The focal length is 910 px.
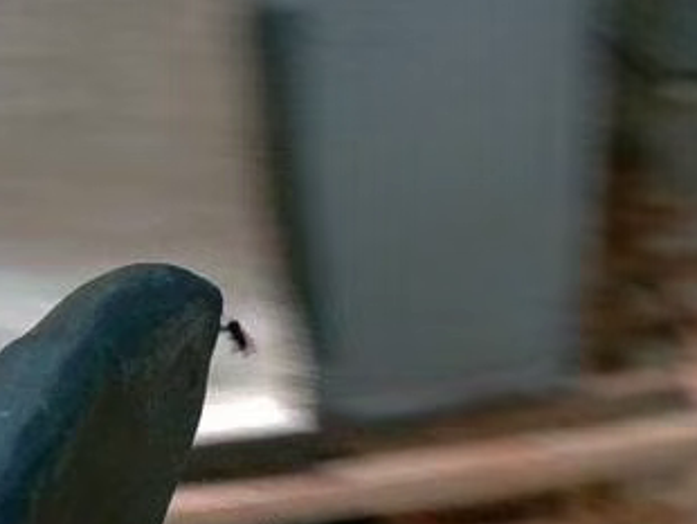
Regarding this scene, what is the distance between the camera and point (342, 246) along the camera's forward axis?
11.59 inches

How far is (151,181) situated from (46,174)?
2.8 centimetres

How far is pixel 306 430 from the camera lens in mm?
324

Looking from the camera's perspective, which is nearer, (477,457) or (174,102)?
(174,102)

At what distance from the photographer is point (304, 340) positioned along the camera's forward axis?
307 millimetres

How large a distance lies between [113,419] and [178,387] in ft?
0.044

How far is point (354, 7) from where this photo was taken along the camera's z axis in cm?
25.4

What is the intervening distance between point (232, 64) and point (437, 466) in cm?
16.2

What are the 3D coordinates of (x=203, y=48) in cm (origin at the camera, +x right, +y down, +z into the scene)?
(-3.8, -5.7, 24.6)

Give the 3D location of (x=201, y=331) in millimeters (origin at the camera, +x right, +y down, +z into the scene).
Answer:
(-15, 7, 93)

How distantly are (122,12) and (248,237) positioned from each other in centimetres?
7.7

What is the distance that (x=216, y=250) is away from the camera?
0.919ft

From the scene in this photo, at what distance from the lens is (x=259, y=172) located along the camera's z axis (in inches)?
10.64

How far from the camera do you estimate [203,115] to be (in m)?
0.257

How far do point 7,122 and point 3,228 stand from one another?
33mm

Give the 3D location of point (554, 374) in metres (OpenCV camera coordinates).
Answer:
(0.081, 0.044, 0.351)

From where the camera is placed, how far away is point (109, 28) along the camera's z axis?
0.775ft

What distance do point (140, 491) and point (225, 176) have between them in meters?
0.193

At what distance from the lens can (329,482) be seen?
323 mm
